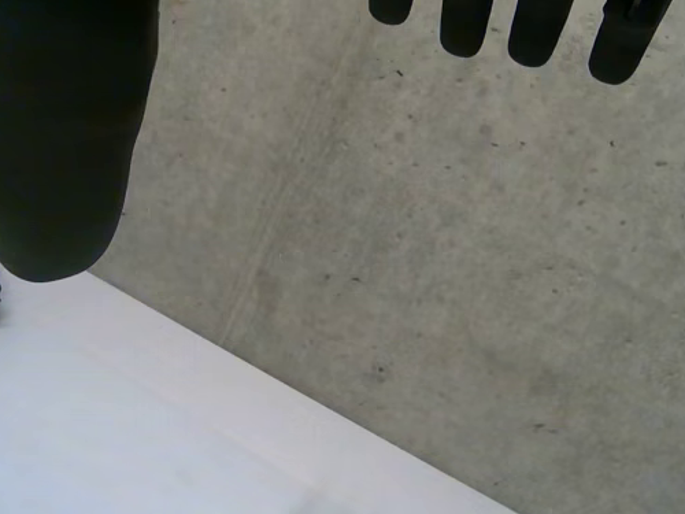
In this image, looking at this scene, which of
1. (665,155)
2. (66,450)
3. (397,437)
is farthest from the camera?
(397,437)

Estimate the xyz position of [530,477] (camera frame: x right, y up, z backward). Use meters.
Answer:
(0.228, -0.266, -0.653)

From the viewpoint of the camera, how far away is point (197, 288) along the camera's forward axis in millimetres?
758

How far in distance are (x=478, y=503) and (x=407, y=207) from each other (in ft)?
1.18

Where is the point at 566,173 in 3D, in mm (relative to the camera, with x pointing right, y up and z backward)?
(263, 98, -614)

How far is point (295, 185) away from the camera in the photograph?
2.319ft

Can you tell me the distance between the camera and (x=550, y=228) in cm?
62.3

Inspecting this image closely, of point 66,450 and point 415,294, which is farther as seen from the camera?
point 415,294

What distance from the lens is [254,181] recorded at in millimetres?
722

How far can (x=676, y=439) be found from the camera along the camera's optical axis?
1.980ft

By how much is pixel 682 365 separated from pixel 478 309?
9.27 inches

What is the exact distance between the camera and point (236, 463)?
20.47 inches

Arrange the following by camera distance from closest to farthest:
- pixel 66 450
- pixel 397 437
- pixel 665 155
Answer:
pixel 66 450 → pixel 665 155 → pixel 397 437

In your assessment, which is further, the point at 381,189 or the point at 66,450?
the point at 381,189

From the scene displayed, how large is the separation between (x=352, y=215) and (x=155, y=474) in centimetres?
36.6

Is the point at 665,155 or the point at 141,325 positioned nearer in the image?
the point at 665,155

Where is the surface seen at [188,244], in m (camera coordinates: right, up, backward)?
(-0.211, 0.018, -0.757)

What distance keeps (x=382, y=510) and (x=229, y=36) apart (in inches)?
23.79

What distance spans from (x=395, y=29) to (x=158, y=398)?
0.50 meters

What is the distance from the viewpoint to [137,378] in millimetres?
585

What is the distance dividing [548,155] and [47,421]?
570 mm

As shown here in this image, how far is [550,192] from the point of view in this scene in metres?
0.62

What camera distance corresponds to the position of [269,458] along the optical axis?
0.55 metres
